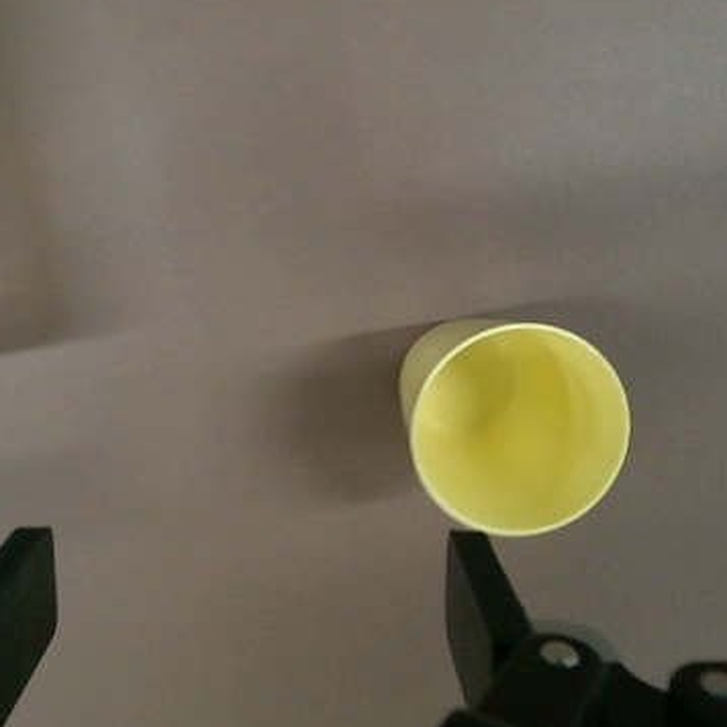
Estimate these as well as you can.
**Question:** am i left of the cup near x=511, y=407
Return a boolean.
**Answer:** true

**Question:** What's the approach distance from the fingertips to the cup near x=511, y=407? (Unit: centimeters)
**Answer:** 17.8 centimeters

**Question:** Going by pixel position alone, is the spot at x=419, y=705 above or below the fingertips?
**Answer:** below

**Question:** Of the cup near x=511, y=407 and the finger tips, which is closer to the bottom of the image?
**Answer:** the finger tips

